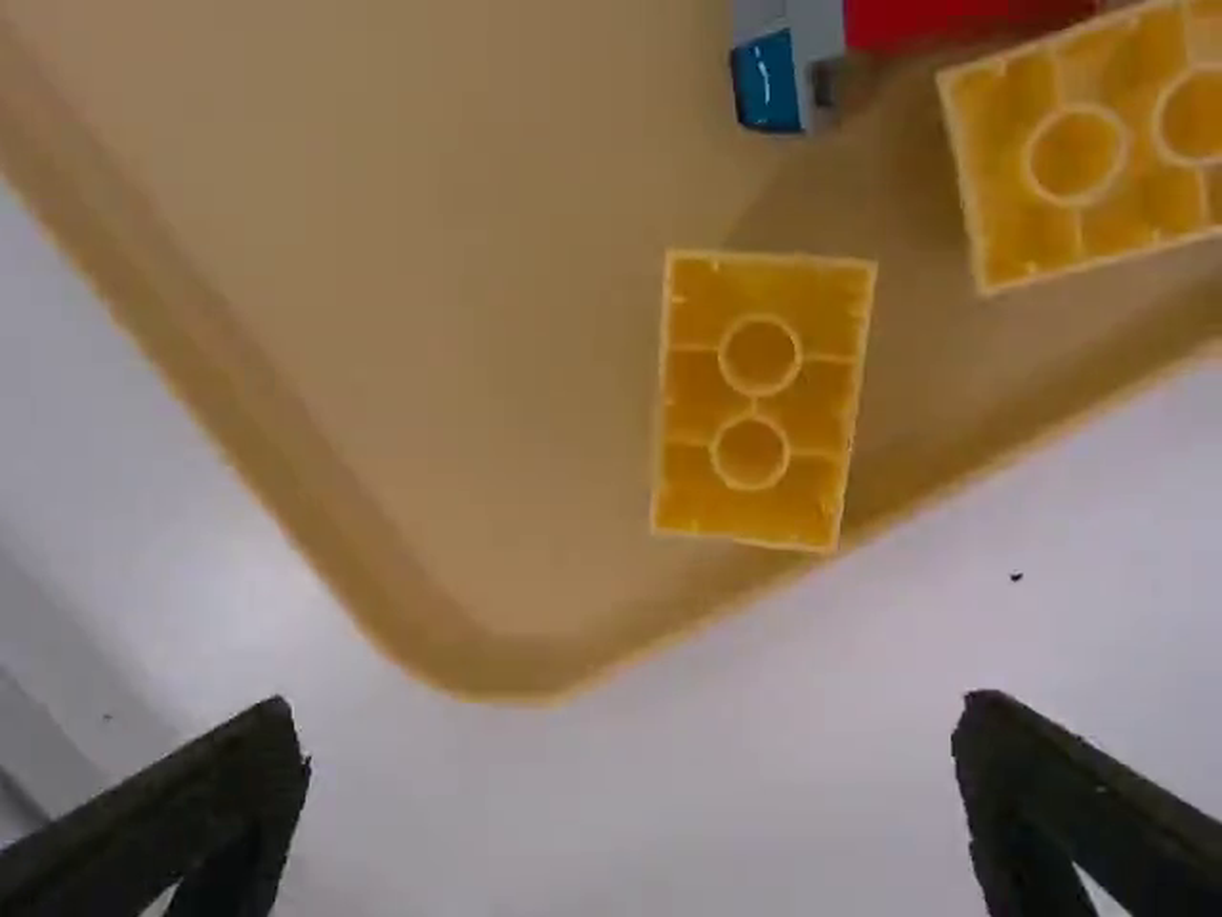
What is the longest dimension of the upturned yellow block?
[A] 4.8 centimeters [B] 1.0 centimeters [C] 1.7 centimeters [D] 2.8 centimeters
A
How wide is the upturned yellow block, so I know how far to open the claw?
[A] 1.0 centimeters [B] 1.8 centimeters [C] 3.3 centimeters
C
Measure the wooden tray located at (512, 669) to the upturned yellow block located at (757, 402), straight line.
[A] 8.8 centimeters [B] 4.2 centimeters
A
What's the camera depth reading for the wooden tray?
[A] 8.9 centimeters [B] 17.1 centimeters [C] 4.6 centimeters
B
Say the depth of the upturned yellow block.
[A] 2.9 centimeters [B] 1.4 centimeters [C] 12.6 centimeters [D] 6.1 centimeters
C
